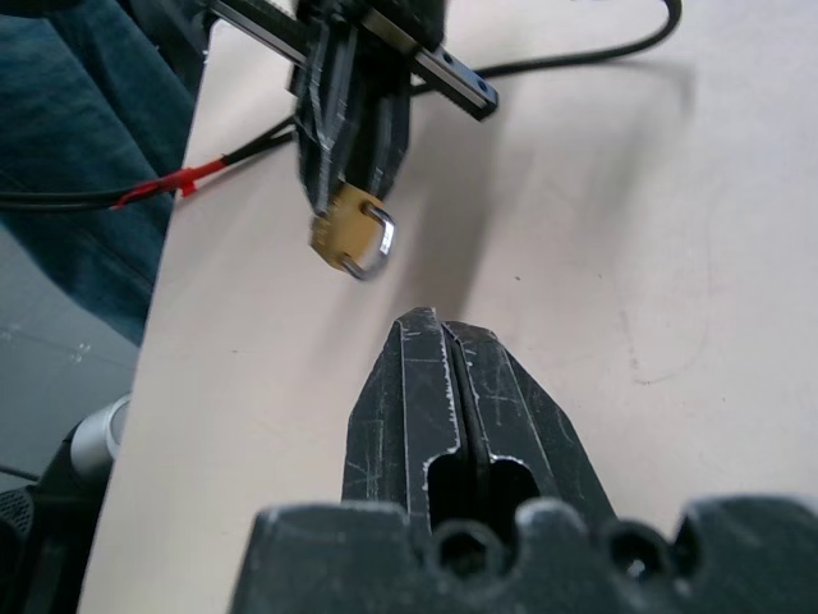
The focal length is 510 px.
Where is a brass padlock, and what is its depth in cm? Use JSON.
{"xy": [345, 233], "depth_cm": 15.5}
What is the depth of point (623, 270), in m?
0.17
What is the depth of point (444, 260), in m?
0.21
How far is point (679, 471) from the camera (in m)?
0.13
